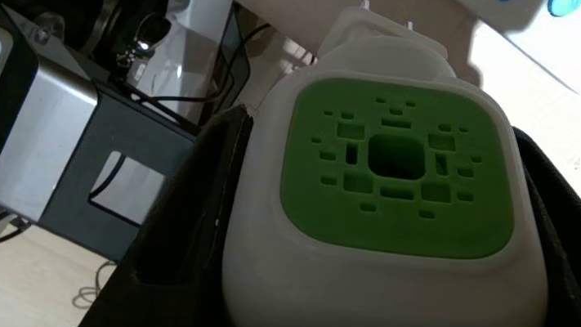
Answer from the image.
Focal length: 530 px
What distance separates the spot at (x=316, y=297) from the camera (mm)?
73
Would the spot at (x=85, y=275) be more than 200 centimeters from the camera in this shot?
no
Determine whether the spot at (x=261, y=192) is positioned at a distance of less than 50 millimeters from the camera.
no
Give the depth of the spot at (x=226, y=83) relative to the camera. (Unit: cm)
97.8
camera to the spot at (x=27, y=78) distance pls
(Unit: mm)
429
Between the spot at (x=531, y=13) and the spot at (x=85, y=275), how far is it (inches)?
60.1
